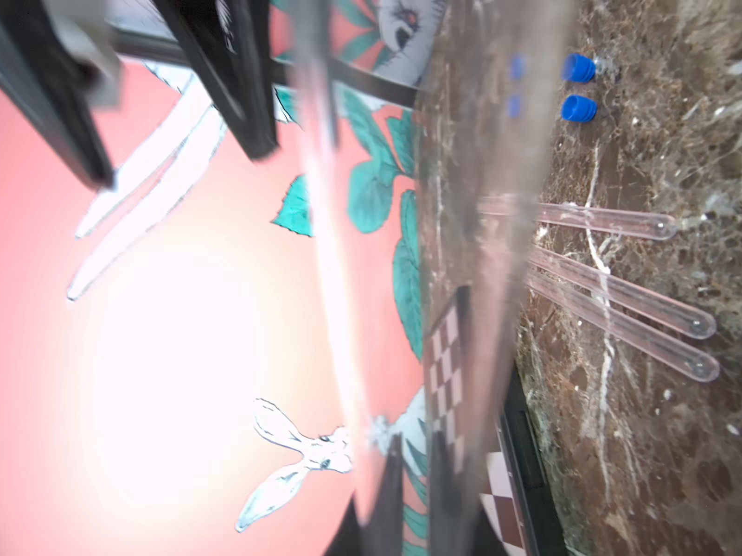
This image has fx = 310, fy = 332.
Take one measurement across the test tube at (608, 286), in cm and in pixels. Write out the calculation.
Real size ≈ 14.3 cm
Edges: (530, 254), (714, 331)
Size in pixels = √((714 - 530)² + (331 - 254)²) = 199 px
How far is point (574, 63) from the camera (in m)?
0.224
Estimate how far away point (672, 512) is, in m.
0.173
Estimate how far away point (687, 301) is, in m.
0.170
